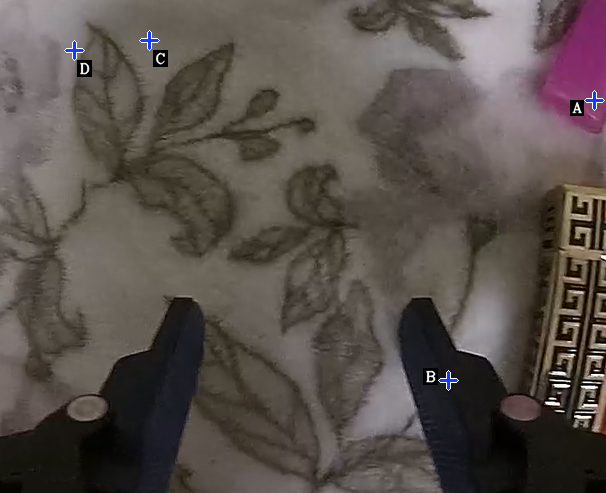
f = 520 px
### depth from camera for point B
~9.0 centimeters

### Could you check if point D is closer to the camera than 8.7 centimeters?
nope

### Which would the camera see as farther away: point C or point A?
point C

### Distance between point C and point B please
~12.5 centimeters

